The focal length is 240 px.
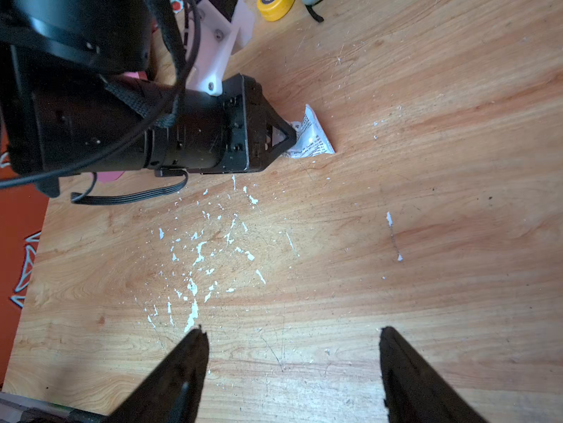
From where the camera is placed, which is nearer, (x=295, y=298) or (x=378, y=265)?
(x=378, y=265)

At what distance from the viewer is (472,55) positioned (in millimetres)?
210

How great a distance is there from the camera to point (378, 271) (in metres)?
0.210

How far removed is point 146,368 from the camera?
32.4 cm

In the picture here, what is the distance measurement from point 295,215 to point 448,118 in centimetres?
17.0

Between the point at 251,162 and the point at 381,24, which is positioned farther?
the point at 381,24

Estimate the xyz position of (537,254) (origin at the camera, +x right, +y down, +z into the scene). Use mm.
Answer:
(184, 28, 161)

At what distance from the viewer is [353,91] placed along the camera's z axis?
263mm

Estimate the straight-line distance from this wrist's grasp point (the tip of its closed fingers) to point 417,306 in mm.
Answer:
144

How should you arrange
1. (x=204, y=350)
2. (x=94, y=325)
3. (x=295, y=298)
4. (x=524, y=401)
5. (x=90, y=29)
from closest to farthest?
(x=204, y=350), (x=90, y=29), (x=524, y=401), (x=295, y=298), (x=94, y=325)

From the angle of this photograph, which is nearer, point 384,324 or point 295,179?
point 384,324

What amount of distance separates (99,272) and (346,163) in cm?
45.4

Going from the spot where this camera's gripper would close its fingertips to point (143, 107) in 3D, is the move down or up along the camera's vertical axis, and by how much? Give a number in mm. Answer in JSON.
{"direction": "up", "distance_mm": 115}

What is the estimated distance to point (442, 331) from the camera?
0.178 m

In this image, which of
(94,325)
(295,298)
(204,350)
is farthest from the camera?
(94,325)

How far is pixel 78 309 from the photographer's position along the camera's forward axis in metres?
0.437

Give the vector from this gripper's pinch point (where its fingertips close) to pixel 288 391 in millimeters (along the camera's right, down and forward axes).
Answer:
(2, 110, 130)

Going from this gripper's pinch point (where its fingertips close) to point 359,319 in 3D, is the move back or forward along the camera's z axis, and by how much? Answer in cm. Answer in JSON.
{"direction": "forward", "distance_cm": 11.3}

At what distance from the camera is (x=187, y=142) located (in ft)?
0.614

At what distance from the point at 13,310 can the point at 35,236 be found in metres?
0.170

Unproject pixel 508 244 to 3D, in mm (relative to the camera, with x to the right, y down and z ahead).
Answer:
(171, 23, 170)

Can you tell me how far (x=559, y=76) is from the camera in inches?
6.88

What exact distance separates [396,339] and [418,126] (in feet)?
0.666

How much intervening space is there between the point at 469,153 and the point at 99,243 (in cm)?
57.1

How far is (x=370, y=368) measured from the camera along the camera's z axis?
0.197 m

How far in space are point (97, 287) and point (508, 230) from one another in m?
0.561

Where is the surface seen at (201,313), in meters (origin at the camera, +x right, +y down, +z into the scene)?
(-0.097, 0.117, 0.299)
